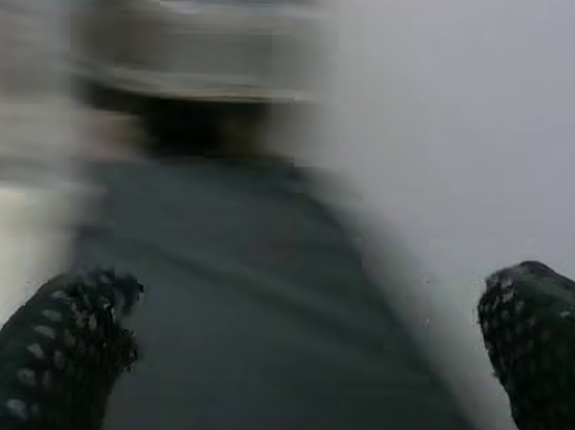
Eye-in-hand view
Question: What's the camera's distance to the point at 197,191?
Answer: 801 millimetres.

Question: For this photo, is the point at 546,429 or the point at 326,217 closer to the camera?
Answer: The point at 546,429.

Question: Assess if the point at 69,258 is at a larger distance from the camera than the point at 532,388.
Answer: Yep.

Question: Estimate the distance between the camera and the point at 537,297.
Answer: 88 millimetres.

